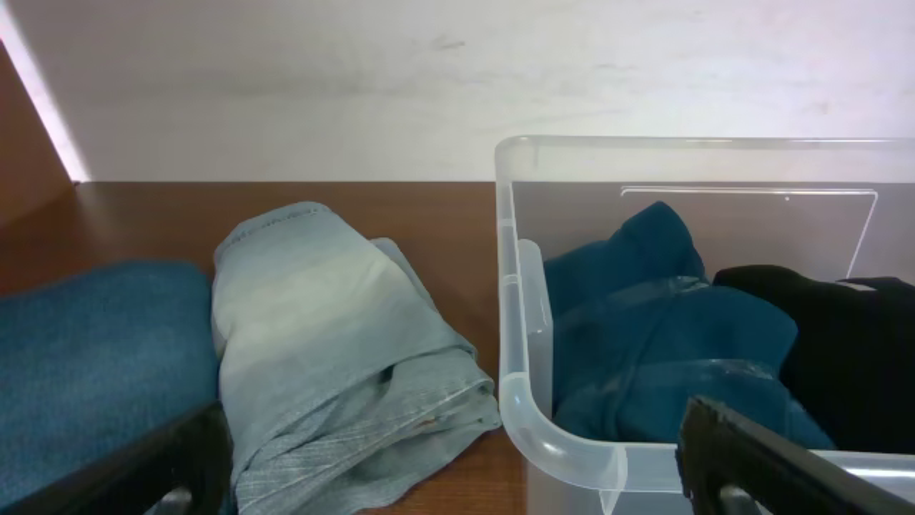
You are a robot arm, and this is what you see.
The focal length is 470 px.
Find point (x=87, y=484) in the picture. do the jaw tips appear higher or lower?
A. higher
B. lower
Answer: A
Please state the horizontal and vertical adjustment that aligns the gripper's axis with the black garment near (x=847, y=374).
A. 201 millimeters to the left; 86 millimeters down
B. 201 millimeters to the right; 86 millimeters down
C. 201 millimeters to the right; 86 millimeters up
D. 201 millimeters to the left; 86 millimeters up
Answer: B
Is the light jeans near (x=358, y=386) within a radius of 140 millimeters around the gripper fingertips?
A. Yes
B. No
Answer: B
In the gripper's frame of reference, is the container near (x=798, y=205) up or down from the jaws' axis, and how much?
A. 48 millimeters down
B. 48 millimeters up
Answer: A
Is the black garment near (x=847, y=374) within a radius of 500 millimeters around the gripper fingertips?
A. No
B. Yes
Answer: B
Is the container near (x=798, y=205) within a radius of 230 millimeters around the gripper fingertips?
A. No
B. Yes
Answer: A
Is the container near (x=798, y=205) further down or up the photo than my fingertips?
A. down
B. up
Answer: B
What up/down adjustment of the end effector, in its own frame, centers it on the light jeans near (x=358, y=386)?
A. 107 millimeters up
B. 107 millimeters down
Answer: B
